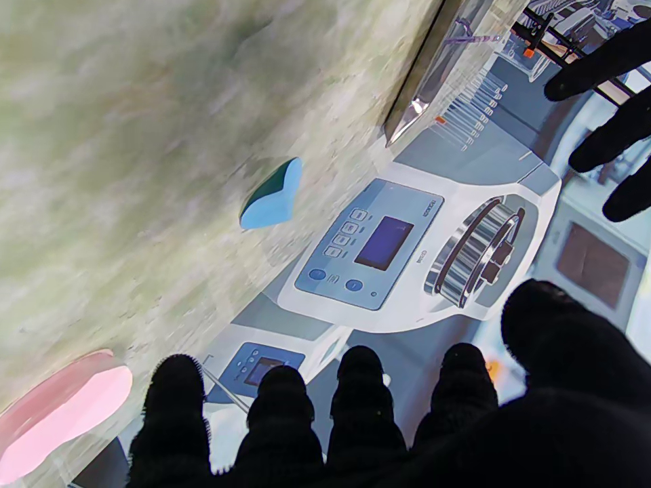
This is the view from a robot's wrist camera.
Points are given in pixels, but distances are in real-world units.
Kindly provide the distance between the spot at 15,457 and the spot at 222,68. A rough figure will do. 24cm.
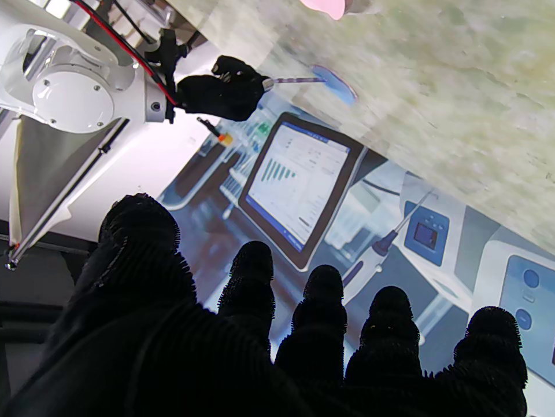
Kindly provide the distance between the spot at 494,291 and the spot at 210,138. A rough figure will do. 109cm.
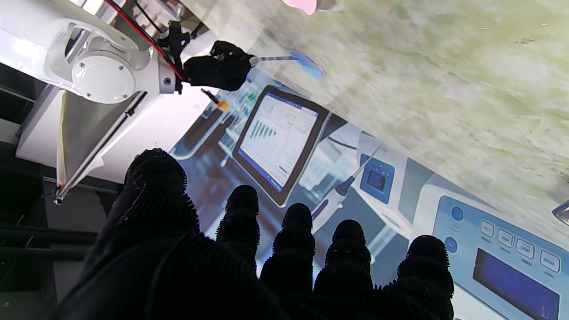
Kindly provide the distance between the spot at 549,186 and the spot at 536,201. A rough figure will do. 8cm.
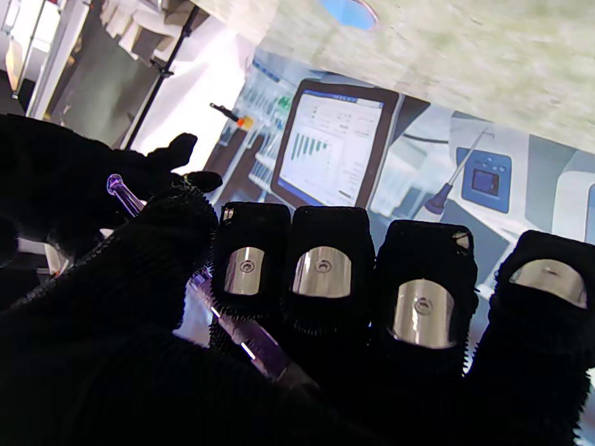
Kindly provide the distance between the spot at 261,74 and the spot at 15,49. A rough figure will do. 378cm.
